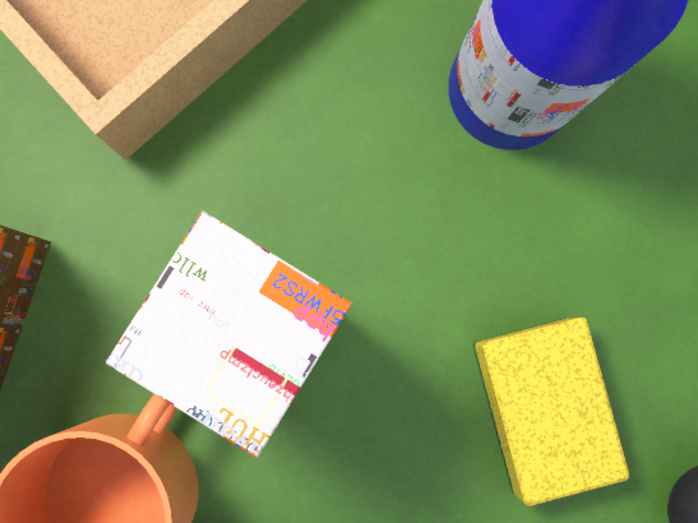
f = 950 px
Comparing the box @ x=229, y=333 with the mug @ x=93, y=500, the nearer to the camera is the box.
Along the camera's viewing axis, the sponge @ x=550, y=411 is 525 millimetres out.
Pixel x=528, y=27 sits 388 millimetres from the camera.
